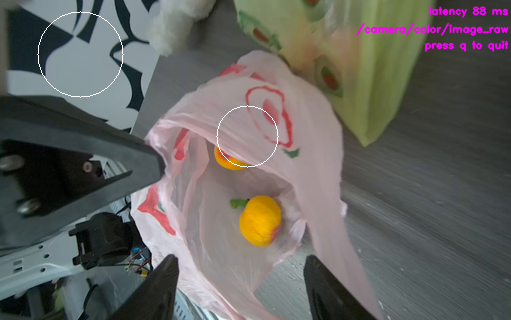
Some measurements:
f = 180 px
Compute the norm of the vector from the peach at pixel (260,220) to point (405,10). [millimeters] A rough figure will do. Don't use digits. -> Two hundred two millimetres.
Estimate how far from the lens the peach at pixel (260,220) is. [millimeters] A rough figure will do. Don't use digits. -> One hundred ninety-nine millimetres.
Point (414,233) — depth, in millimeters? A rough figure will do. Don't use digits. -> Two hundred twelve millimetres.
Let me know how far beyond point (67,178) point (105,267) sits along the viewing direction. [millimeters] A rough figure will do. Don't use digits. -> Four hundred thirty-eight millimetres.
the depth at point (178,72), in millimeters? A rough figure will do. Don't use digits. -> Four hundred fifty millimetres.
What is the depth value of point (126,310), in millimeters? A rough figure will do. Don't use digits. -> Sixty-one millimetres.
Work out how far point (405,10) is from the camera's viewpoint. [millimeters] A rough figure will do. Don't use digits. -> One hundred twenty-eight millimetres.
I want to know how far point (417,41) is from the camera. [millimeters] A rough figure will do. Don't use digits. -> One hundred thirty-nine millimetres.
